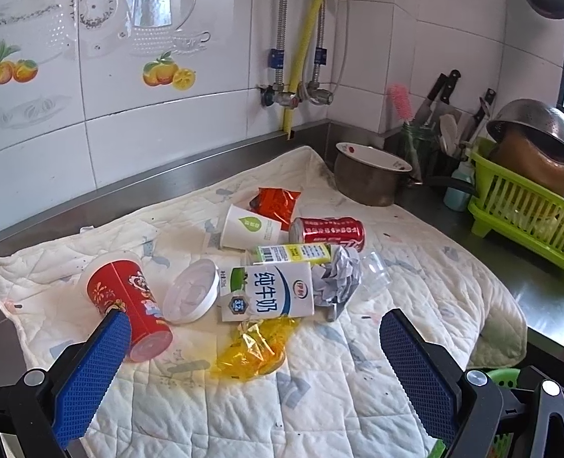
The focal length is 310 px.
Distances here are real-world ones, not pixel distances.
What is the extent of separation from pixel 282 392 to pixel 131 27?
19.89 inches

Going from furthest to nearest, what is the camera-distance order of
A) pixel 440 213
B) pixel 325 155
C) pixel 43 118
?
1. pixel 325 155
2. pixel 440 213
3. pixel 43 118

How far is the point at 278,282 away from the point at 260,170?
13.97 inches

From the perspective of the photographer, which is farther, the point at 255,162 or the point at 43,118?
the point at 255,162

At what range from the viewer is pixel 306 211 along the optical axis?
2.033 feet

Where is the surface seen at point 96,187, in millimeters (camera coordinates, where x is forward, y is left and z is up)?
(401, 276, 63)

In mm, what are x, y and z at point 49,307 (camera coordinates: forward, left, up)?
(326, 313, -110)

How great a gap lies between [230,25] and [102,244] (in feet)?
1.40

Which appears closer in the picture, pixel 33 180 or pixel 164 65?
pixel 33 180

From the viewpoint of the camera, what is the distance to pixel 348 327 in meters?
0.38

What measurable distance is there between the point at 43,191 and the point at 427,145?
84.9cm

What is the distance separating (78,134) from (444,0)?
3.263 ft

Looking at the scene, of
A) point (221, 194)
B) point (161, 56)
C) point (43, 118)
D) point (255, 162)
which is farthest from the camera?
point (255, 162)

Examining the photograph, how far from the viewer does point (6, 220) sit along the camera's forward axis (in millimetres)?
293

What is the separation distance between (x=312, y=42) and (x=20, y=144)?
2.003ft

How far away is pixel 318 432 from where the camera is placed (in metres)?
0.26

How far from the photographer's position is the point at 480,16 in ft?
1.96

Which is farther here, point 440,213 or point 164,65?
point 440,213

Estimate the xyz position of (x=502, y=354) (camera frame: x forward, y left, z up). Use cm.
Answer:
(45.2, -43.4, -24.2)

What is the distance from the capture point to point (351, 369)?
33.4 centimetres

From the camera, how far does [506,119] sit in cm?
50.2

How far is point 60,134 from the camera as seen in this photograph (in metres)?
0.32

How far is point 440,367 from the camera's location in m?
0.07
